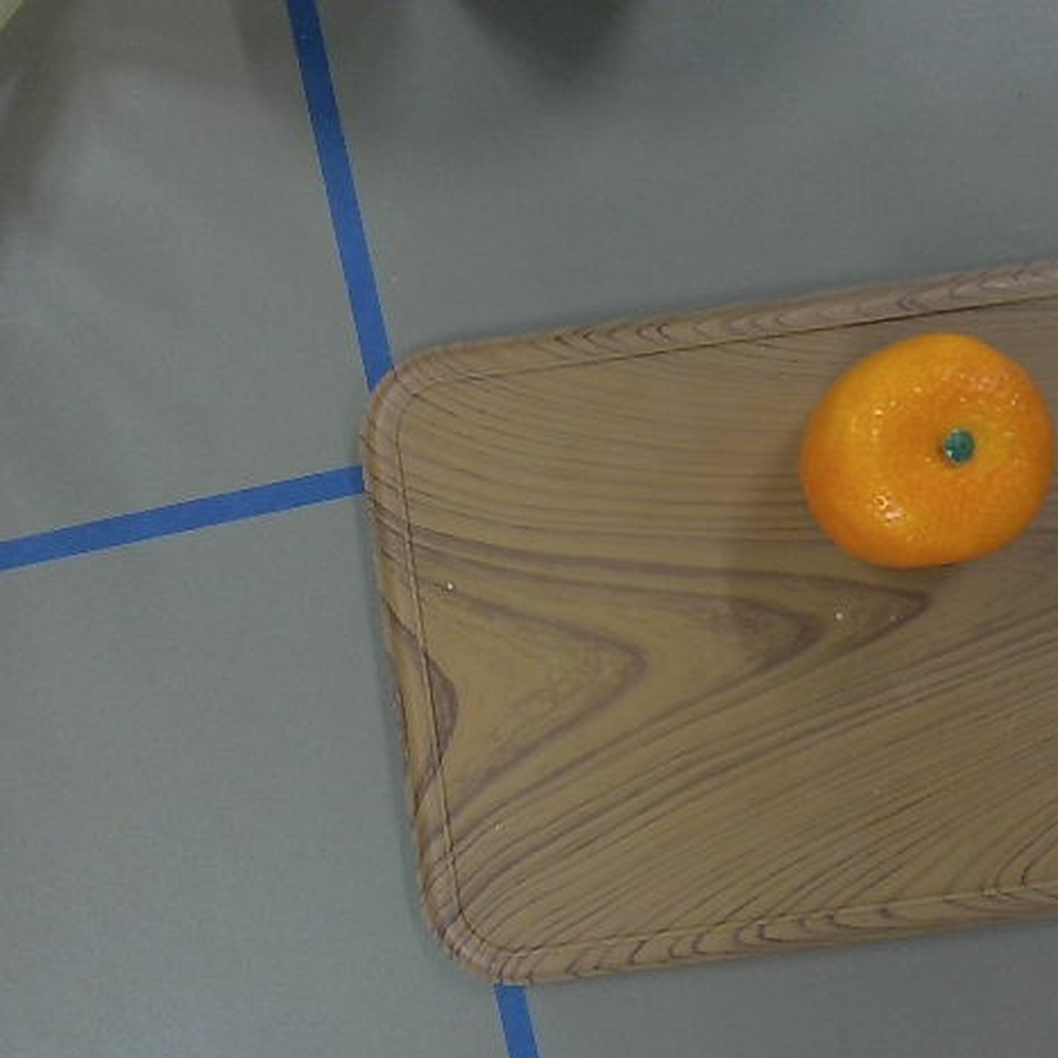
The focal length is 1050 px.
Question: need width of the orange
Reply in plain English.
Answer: Something like 2.9 inches.

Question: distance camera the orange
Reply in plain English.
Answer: Around 12.0 inches.

